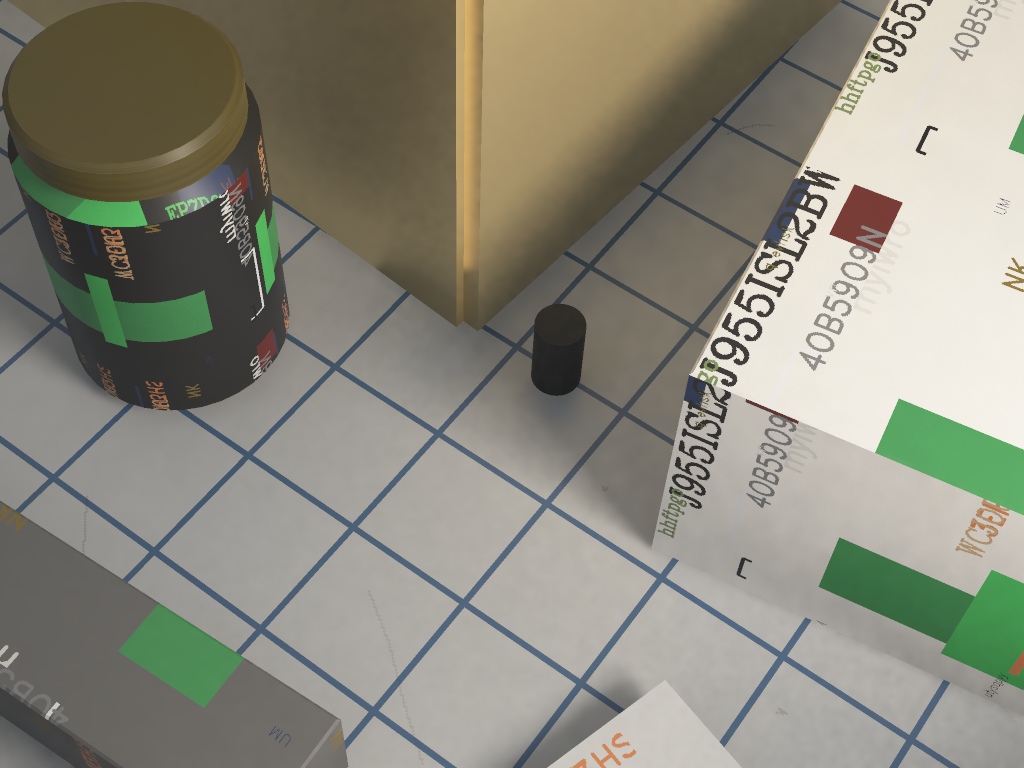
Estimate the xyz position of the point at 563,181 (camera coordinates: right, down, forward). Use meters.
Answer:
(0.017, -0.065, 0.507)

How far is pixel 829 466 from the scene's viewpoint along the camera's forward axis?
0.402m

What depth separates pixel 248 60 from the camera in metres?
0.502

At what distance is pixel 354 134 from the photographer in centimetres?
48.6

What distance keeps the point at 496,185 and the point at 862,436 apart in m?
0.142

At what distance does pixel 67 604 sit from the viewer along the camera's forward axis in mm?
424

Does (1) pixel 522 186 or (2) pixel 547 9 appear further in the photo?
(1) pixel 522 186

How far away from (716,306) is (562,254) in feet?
0.184

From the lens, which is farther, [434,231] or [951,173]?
[434,231]

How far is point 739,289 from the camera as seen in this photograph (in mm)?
415

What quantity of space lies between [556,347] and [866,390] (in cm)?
11.7

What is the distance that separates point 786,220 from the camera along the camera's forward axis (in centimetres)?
42.9

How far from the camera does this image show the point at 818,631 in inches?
18.29

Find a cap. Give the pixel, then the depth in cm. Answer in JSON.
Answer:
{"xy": [558, 349], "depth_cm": 48.7}

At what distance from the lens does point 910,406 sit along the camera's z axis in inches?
15.58

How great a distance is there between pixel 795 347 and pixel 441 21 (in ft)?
0.415

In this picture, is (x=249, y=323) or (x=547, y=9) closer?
(x=547, y=9)

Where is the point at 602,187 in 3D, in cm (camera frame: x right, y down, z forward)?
(3.1, -6.7, 53.5)
